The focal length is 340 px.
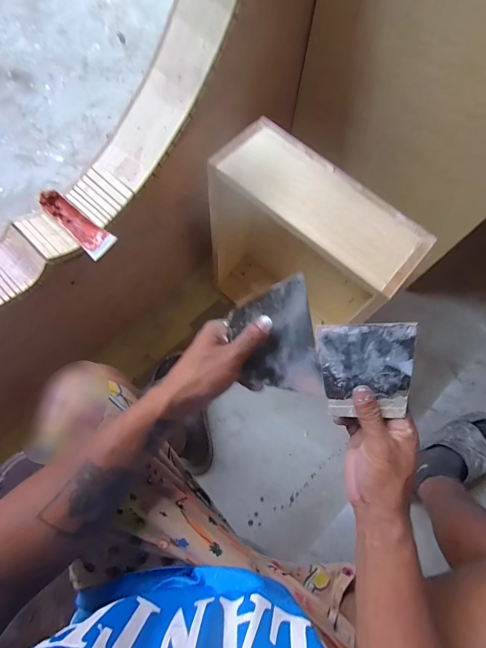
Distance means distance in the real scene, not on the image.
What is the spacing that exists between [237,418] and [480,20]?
833mm

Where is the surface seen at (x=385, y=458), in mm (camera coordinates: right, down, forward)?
(137, 130, 321)

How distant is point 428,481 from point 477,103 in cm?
69.1

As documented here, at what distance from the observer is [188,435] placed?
677 millimetres

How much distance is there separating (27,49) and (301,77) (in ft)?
3.932

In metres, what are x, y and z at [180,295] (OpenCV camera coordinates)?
(-0.169, -0.077, 0.915)

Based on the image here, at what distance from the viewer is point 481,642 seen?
352 millimetres

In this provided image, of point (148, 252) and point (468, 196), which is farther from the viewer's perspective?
point (148, 252)

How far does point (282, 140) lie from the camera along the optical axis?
22.46 inches

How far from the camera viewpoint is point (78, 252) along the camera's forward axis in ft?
1.957

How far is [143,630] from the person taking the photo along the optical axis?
280 millimetres

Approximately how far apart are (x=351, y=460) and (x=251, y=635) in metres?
0.178

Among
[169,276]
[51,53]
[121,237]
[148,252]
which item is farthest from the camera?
[51,53]

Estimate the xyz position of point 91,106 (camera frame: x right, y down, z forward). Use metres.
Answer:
(-0.533, -0.765, 1.202)

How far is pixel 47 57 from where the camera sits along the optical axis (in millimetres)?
1271

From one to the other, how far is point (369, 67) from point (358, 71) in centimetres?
2.7

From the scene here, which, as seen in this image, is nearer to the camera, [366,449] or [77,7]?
[366,449]

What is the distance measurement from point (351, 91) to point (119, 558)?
2.884 ft

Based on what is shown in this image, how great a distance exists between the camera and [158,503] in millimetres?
374

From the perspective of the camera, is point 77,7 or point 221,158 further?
point 77,7

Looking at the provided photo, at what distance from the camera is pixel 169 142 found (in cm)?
58.3

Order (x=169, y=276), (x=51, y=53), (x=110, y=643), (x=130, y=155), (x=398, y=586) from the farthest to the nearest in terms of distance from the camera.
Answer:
1. (x=51, y=53)
2. (x=169, y=276)
3. (x=130, y=155)
4. (x=398, y=586)
5. (x=110, y=643)

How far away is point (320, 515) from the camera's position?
0.772m
